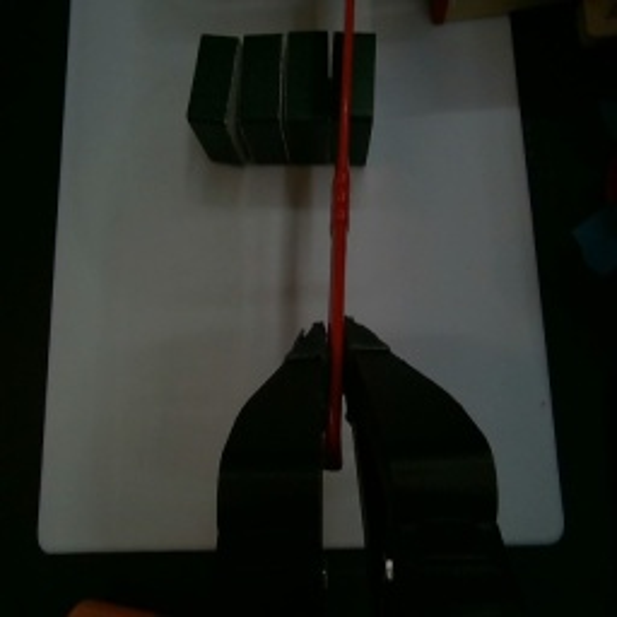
Out of pixel (307, 148) and pixel (480, 437), which is closer in? I'd say pixel (480, 437).
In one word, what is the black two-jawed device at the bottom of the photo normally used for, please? Gripping
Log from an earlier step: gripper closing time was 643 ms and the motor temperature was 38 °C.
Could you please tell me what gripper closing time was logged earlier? The logged gripper closing time was 643 ms.
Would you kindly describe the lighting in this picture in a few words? Dim and underexposed.
does the camera sit more than 0.4 m from the point @ (280, 97) Nope
closer one? pixel (365, 247) / pixel (263, 439) The closer one is pixel (263, 439).
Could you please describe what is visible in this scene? A black two-fingered gripper holds a thin red object that extends away from the camera over a white board with rounded corners. Four dark blocks stand in a row near the far end of the board. The surroundings are very dark, with a few partly visible coloured items near the edges.
